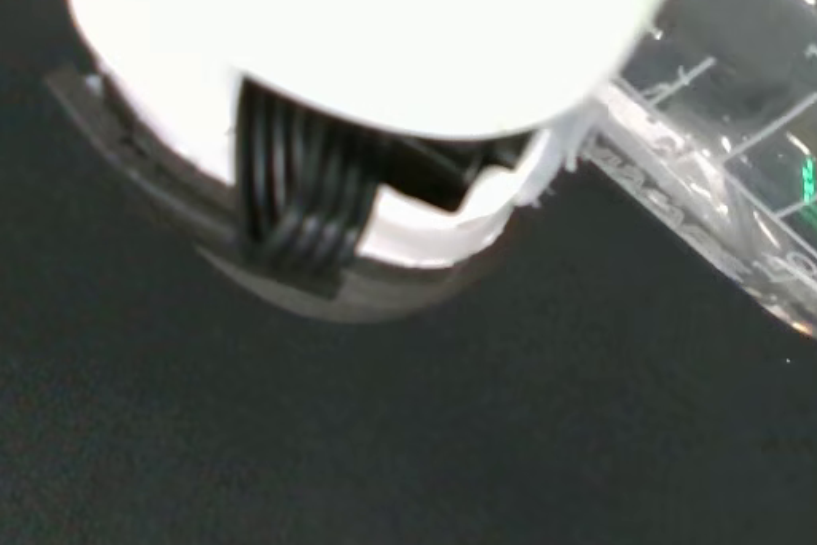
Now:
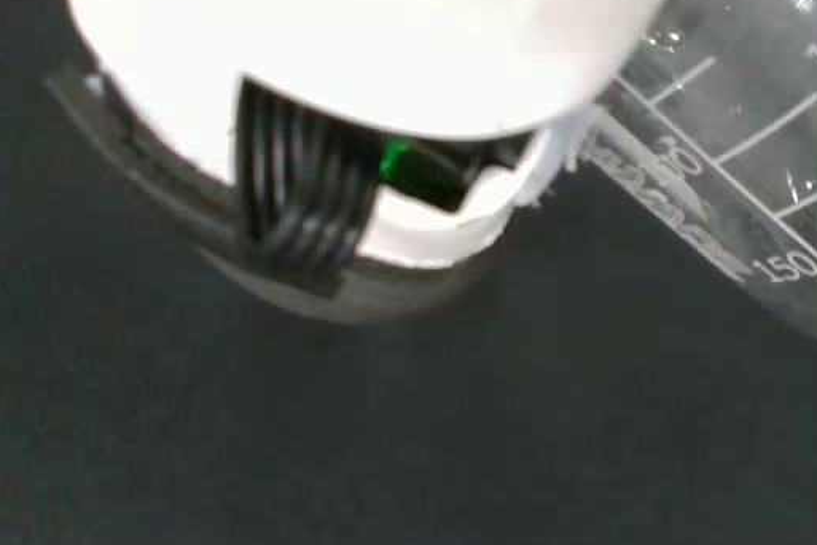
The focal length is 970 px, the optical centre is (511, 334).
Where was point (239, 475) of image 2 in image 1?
[154, 341]
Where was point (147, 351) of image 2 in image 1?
[55, 204]
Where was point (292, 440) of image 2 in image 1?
[211, 308]
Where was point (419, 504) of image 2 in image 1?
[344, 380]
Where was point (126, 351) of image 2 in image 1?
[32, 203]
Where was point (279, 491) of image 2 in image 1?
[196, 360]
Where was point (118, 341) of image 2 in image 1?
[24, 192]
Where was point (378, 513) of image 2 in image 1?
[301, 387]
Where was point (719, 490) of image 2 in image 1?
[648, 379]
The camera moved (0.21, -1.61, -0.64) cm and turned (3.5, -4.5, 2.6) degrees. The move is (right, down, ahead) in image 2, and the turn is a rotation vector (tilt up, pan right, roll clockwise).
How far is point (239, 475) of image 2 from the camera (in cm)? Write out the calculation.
In image 1: (154, 341)
Lens distortion: small
Without the rotation = (154, 341) rotated by (-3.5, 4.5, -2.6) degrees = (239, 414)
Shift in y = 414 - 475 = -61 px
Pixels from centre = 414 - 334 = 80 px
Depth = (focal length * move down - pixels from centre * move ahead) / shift = (970 * (-1.61) - 80 * (-0.64)) / (-61) = (-1561.7 - (-51.2)) / (-61) = -1510.5 / (-61) = 24.8 cm
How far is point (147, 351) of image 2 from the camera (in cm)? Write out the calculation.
In image 1: (55, 204)
Lens distortion: small
Without the rotation = (55, 204) rotated by (-3.5, 4.5, -2.6) degrees = (143, 285)
Shift in y = 285 - 351 = -66 px
Pixels from centre = 285 - 334 = -49 px
Depth = (focal length * move down - pixels from centre * move ahead) / shift = (970 * (-1.61) - (-49) * (-0.64)) / (-66) = (-1561.7 - 31.36) / (-66) = -1593.06 / (-66) = 24.1 cm
